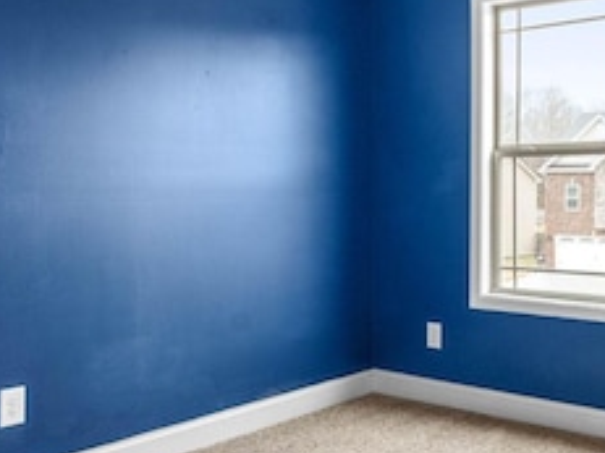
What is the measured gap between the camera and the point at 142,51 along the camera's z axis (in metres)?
3.45

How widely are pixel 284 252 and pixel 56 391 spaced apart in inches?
49.9

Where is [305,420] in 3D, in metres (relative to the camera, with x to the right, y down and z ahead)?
(0.04, 0.96, 4.00)

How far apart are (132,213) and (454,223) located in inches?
64.7

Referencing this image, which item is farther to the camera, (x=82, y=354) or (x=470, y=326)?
(x=470, y=326)

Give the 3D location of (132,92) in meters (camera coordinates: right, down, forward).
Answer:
(-0.69, -0.57, 3.42)

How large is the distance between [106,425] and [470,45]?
2484 mm

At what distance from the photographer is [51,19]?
317 centimetres

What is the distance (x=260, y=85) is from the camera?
390cm

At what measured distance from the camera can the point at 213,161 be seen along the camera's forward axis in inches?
147

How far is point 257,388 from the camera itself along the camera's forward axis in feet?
12.8

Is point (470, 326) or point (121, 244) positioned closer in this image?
point (121, 244)

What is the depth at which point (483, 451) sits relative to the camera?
3.41 m

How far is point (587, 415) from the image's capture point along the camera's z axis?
3578mm

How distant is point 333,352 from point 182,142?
56.7 inches

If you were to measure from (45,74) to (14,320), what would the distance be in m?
0.93

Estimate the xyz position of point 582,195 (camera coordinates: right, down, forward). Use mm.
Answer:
(1402, -157, 3756)

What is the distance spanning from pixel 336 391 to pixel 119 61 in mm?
2040

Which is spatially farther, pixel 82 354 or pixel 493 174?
pixel 493 174

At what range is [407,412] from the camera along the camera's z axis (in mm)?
4062

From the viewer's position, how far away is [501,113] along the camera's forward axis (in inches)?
160
